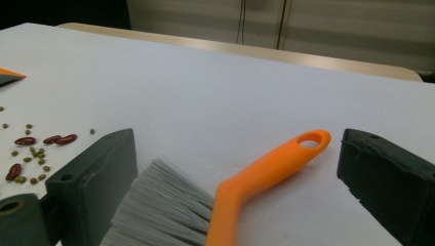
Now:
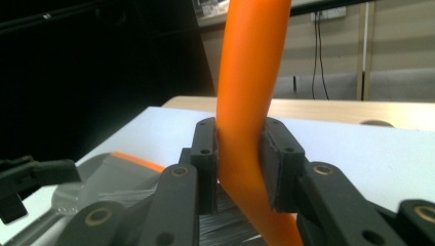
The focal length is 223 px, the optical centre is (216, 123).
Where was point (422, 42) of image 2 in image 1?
[321, 35]
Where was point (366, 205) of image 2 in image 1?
on the gripper
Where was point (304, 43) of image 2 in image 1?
[230, 14]
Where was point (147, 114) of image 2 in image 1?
[20, 28]
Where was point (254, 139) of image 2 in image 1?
moved
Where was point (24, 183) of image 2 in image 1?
moved
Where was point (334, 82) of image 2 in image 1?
hidden
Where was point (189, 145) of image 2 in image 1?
[64, 58]
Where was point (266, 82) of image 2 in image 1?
moved
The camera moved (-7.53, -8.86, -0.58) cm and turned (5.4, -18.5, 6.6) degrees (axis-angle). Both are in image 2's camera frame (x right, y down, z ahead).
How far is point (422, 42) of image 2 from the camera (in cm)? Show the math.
In image 1: (321, 35)
Lens distortion: small
With the camera's turn undone = (321, 35) rotated by (-5.4, 18.5, -6.6) degrees = (409, 23)
Shift in y = 23 - 42 = -19 px
Pixels from centre = 23 - 123 = -100 px
Depth = (focal length * move down - pixels from centre * move ahead) / shift = (223 * (-8.86) - (-100) * (-0.58)) / (-19) = (-1975.78 - 58) / (-19) = -2033.78 / (-19) = 107.0 cm
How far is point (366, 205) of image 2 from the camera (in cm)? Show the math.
In image 1: it moves with the camera, so can't triangulate
Depth ~ 5.3 cm
